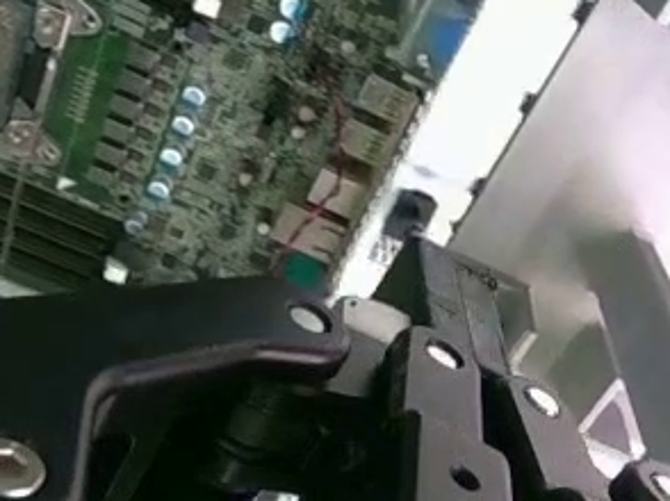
[request] Please determine whether the spot at (x=561, y=67) is closer to the camera than the spot at (x=64, y=383).
[reply] no
[request] Which one is more distant from the lens: the spot at (x=317, y=467) or the spot at (x=368, y=17)?
[reply] The spot at (x=368, y=17) is the farther one.
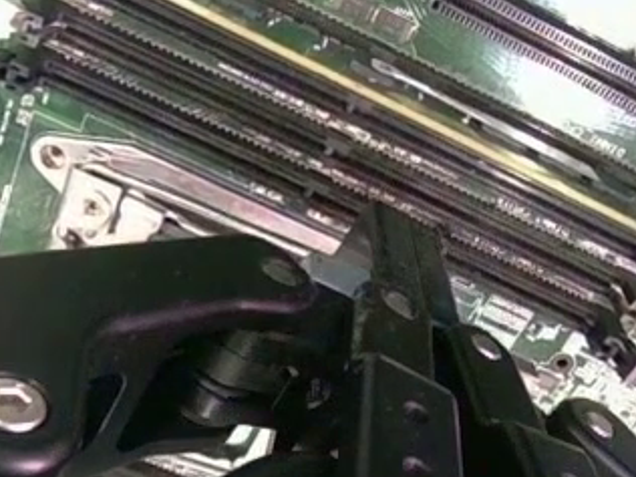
[request] Please determine whether the spot at (x=151, y=75) is closer to the camera than the spot at (x=429, y=302).
[reply] no
[request] Which one is more distant from the lens: the spot at (x=574, y=180) or the spot at (x=321, y=395)?
[reply] The spot at (x=574, y=180) is the farther one.
